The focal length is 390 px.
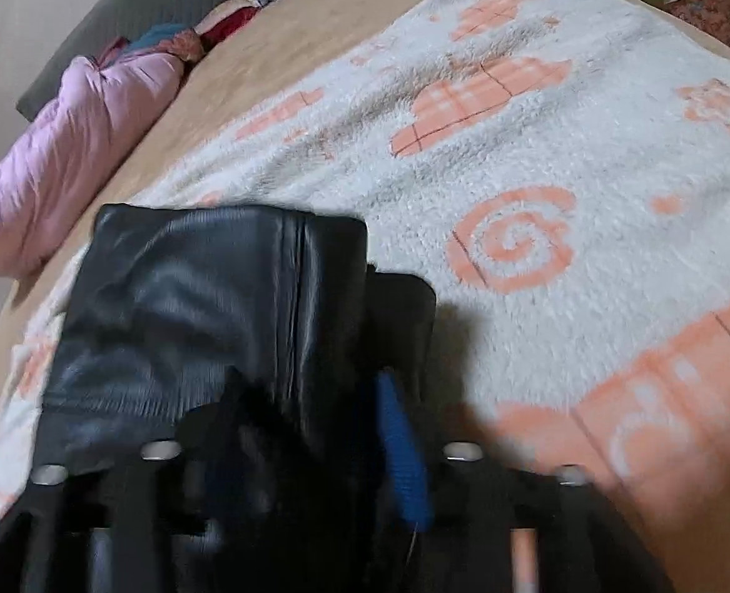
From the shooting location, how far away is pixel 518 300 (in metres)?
0.16

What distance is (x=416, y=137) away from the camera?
0.25 meters

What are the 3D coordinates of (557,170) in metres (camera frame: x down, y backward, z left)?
(-0.065, -0.181, -0.105)

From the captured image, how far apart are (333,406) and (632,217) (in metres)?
0.16

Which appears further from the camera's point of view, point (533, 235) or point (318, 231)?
point (533, 235)

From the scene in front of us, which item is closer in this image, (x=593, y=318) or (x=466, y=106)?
(x=593, y=318)

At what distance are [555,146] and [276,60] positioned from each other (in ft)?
1.87

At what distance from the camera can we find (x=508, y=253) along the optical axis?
17.4 cm

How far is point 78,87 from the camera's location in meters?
0.69

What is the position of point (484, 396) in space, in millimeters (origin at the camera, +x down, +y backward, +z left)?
(40, -147, -49)

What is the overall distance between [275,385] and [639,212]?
174 millimetres

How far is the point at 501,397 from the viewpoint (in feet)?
0.47

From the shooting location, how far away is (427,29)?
0.34 m

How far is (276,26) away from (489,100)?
831 millimetres

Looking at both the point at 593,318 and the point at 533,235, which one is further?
the point at 533,235

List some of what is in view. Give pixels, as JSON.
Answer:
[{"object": "garment", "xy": [202, 323]}]

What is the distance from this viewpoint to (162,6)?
122.4 centimetres

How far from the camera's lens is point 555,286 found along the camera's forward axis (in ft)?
0.50
